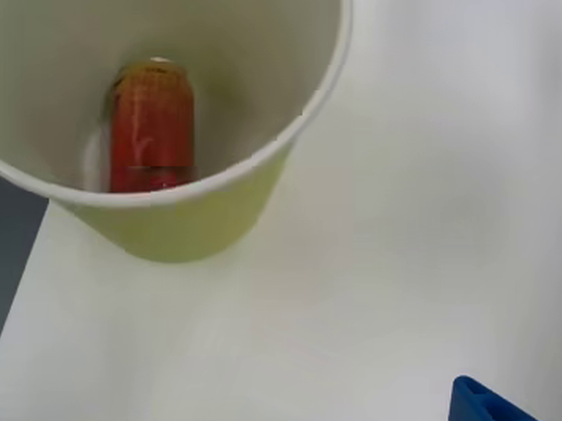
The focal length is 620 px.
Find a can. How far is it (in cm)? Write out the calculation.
Pixel: (154, 113)
Edges: (111, 125), (192, 127)
Size in pixels = √((192 - 111)² + (127 - 125)²) = 81 px
Actual size ≈ 5.8 cm
Depth = focal length · actual size / size in pixels = 620 · 5.8 / 81 = 44.4 cm
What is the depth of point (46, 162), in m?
0.429
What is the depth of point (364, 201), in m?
0.513
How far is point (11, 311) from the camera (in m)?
0.489
